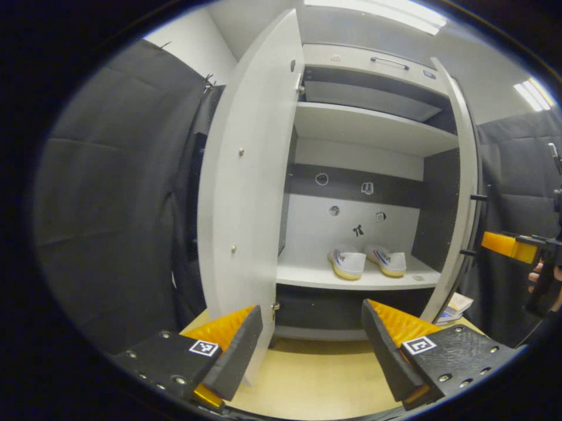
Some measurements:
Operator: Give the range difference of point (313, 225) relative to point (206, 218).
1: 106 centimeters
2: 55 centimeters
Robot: 2
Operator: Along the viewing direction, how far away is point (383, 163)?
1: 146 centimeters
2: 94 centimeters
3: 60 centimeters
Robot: 3
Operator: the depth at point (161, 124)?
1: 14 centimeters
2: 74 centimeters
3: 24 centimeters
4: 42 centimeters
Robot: 2
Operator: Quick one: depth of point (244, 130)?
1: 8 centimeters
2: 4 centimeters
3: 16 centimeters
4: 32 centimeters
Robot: 3
